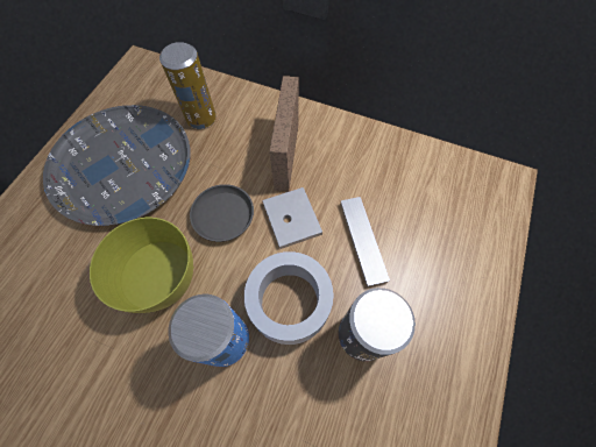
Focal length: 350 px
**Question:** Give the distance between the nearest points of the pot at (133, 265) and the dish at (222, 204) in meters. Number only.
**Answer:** 0.024

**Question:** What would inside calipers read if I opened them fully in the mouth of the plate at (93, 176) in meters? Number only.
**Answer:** 0.219

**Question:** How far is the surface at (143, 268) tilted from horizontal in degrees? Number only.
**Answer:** 0

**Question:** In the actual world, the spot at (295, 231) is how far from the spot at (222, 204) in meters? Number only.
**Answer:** 0.122

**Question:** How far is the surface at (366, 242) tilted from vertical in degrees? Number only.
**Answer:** 90

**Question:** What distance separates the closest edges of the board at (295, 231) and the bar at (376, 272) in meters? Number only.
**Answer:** 0.040

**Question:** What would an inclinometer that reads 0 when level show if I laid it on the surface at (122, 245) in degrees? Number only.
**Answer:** 77

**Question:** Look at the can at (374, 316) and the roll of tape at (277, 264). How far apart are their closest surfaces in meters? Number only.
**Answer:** 0.018

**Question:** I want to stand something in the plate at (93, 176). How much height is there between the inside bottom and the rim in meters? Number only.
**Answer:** 0.015

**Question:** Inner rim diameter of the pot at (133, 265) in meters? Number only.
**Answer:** 0.120

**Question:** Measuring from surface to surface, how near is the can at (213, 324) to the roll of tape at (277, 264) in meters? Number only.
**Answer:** 0.010

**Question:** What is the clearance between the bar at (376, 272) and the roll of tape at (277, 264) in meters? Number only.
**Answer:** 0.053

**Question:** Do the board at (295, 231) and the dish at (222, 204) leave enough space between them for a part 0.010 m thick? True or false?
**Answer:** True

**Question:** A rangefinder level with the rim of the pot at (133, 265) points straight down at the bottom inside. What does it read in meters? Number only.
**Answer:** 0.057

